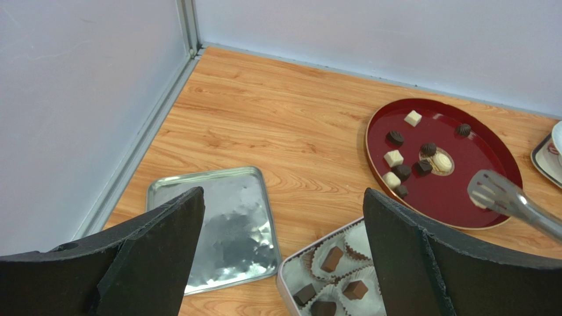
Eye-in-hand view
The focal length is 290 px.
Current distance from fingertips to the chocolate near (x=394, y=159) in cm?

43.2 centimeters

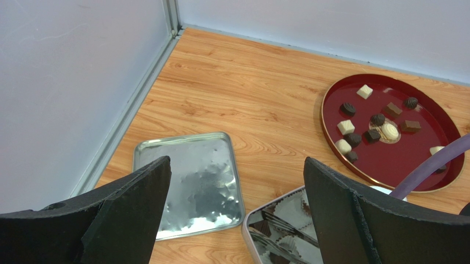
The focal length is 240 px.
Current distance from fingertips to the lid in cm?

30.4 centimeters

